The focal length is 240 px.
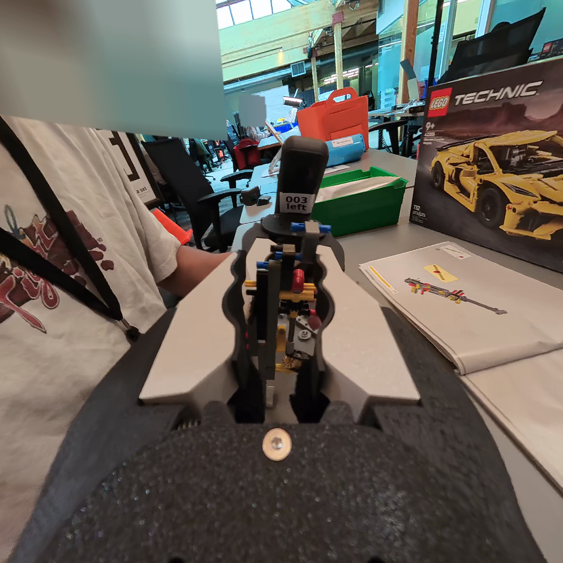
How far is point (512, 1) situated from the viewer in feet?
11.899

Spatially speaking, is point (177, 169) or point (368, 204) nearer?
point (368, 204)

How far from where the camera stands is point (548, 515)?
0.173m

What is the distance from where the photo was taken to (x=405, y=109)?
297.1 centimetres

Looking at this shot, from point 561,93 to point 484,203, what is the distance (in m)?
0.154

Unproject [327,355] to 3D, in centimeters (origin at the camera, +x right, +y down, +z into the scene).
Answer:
(1.4, 2.3, 7.3)

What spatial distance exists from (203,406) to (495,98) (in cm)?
54.6

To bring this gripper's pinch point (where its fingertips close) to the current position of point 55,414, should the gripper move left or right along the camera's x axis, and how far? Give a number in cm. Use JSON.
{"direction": "left", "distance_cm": 17.7}

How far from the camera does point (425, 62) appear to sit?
191.22 inches

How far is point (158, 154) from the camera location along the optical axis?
1.240 meters

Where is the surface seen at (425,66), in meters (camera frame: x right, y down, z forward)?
(2.967, -4.434, 4.863)

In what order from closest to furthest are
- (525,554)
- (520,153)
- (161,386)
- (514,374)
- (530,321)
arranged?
(525,554) < (161,386) < (514,374) < (530,321) < (520,153)

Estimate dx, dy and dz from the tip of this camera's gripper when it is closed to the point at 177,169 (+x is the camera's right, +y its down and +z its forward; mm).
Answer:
(-588, -615, 1181)

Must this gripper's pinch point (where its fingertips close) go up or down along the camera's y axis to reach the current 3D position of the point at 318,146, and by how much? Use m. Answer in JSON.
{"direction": "up", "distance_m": 0.109}

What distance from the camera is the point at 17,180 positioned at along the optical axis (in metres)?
0.201

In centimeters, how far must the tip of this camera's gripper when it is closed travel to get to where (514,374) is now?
29.0

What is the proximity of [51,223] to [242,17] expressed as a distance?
7.233m

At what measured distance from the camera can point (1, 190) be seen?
0.189 meters

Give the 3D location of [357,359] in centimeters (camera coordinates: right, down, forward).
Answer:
(2.3, 2.4, 7.2)

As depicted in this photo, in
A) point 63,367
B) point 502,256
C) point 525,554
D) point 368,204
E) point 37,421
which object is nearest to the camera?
point 525,554

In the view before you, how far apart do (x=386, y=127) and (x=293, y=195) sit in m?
1.549

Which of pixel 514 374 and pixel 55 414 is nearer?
pixel 55 414

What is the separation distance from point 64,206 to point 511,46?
5.498 feet

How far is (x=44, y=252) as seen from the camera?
212 mm

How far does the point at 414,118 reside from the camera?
108.27 inches

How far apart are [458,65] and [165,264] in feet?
5.893

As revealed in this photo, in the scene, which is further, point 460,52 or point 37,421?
point 460,52
